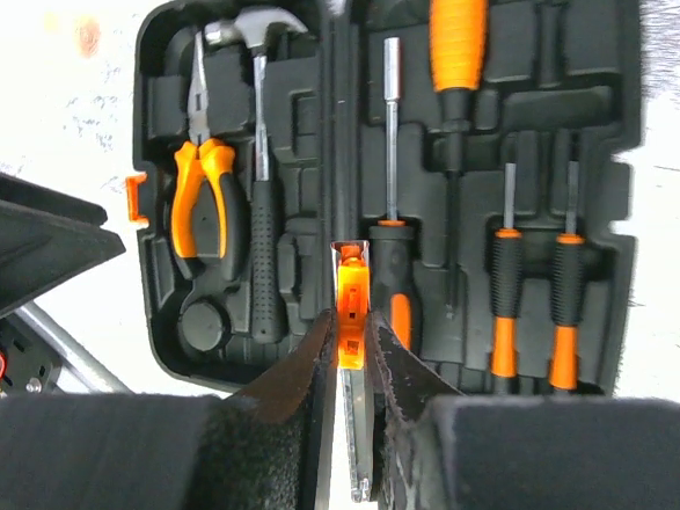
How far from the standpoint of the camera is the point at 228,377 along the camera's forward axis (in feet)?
1.001

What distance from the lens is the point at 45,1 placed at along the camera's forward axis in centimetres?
38.1

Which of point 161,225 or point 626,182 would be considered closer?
point 626,182

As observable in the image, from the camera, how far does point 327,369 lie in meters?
0.102

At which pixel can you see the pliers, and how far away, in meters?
[183,202], 0.305 meters

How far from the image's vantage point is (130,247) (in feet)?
1.203

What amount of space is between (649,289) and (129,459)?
265mm

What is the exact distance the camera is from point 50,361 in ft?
1.309

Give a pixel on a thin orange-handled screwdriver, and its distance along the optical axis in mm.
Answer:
[350, 292], 141 mm

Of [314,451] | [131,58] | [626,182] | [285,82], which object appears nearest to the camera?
[314,451]

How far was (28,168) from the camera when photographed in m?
0.405

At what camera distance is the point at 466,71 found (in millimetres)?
223

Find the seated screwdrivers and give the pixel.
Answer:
[506, 292]

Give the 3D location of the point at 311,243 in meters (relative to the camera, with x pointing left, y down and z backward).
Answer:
(0.017, -0.007, -0.275)

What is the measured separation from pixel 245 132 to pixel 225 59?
4.6 centimetres

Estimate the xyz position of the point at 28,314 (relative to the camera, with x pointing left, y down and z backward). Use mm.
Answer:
(282, 54, -414)

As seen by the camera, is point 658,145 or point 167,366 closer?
point 658,145

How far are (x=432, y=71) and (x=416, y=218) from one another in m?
0.080

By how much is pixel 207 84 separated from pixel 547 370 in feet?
0.858

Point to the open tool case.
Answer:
(593,118)

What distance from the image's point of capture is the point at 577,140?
0.699ft
